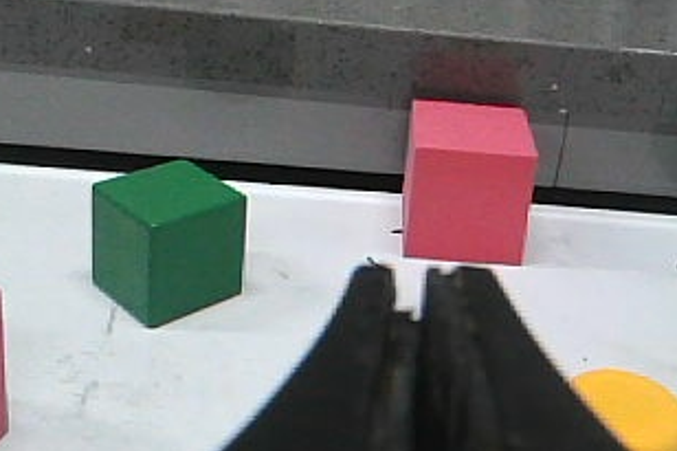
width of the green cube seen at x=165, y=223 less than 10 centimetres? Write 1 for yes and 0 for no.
1

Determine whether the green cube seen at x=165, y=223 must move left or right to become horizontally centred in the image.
right

